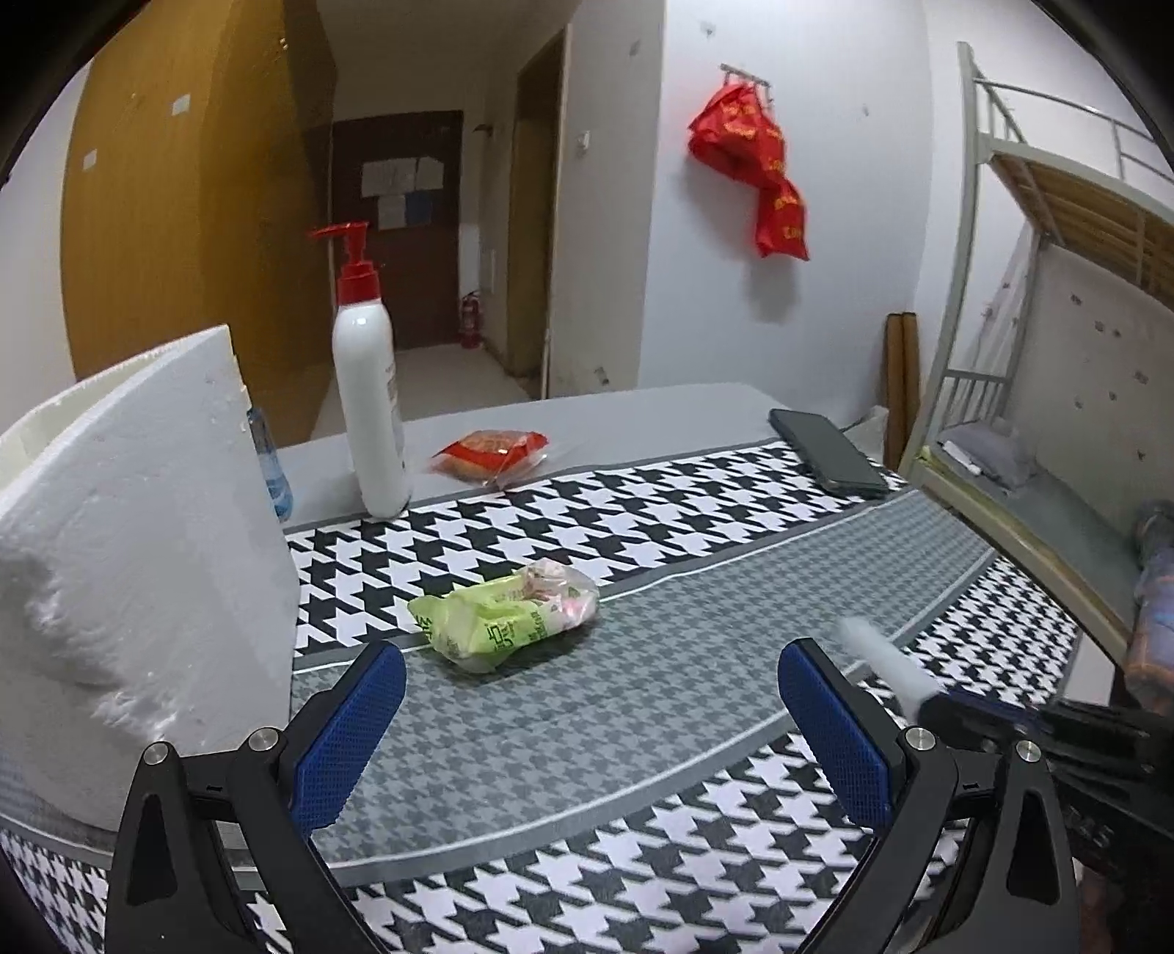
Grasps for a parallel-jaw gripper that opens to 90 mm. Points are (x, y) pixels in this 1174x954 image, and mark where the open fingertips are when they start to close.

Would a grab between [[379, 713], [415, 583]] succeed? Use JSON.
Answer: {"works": false, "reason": "slips"}

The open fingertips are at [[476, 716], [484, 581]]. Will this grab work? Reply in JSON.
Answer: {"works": true}

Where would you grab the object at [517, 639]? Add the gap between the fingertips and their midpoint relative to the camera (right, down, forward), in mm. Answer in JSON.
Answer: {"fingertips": [[445, 680], [605, 605]], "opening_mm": 90, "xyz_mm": [-29, 63, 209]}

